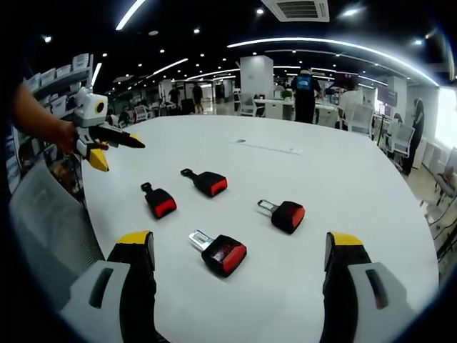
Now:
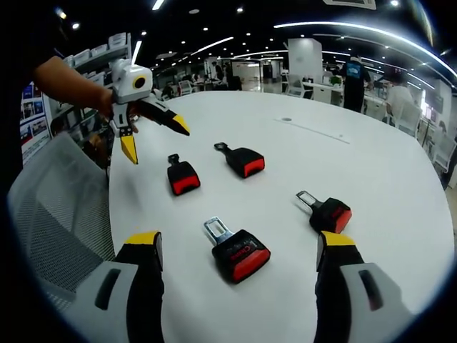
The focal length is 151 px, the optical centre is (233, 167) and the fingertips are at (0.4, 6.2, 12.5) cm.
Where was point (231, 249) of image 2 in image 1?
[216, 249]
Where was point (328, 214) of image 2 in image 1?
[285, 213]
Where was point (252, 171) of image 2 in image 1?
[217, 190]
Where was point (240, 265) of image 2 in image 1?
[227, 259]
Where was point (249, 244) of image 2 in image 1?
[229, 243]
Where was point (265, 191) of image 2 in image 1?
[231, 204]
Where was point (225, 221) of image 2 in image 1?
[204, 232]
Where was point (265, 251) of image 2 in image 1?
[242, 246]
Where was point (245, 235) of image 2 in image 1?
[224, 238]
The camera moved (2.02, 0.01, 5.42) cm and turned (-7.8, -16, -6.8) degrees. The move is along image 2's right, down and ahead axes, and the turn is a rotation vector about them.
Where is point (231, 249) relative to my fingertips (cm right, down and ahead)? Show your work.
Same point in image 1: (216, 249)
Lens distortion: too large to triangulate
Depth ≈ 13.6 cm
Right of the camera ≈ -0.2 cm
Down from the camera ≈ 8.2 cm
Offset = (right, down, depth) - fingertips = (-0.2, 8.2, 13.6) - (0.4, 6.2, 12.5) = (-0.6, 2.0, 1.1) cm
If I closed now, would that point be between the fingertips? no
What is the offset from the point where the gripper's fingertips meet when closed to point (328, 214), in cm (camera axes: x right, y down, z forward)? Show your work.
Same point in image 1: (285, 213)
Lens distortion: too large to triangulate
Depth ≈ 15.1 cm
Right of the camera ≈ 11.6 cm
Down from the camera ≈ 5.7 cm
Offset = (right, down, depth) - fingertips = (11.6, 5.7, 15.1) - (0.4, 6.2, 12.5) = (11.2, -0.5, 2.6) cm
If I closed now, would that point be between the fingertips? no
